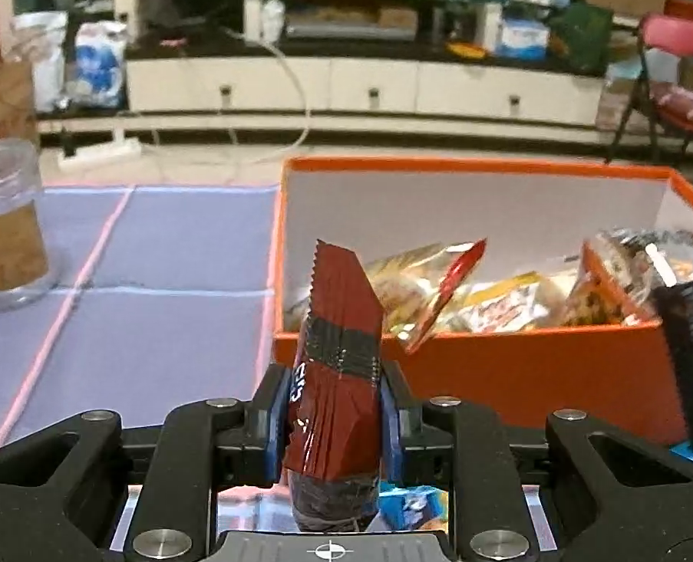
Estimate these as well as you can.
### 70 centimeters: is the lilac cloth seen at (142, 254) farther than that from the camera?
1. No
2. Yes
1

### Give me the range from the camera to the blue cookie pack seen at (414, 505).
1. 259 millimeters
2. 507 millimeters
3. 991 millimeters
1

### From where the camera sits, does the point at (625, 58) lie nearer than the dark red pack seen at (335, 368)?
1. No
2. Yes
1

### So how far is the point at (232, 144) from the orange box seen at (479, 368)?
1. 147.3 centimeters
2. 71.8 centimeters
1

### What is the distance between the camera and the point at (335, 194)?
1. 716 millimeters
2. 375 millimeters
2

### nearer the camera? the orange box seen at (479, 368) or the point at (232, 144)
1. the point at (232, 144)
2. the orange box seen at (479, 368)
2

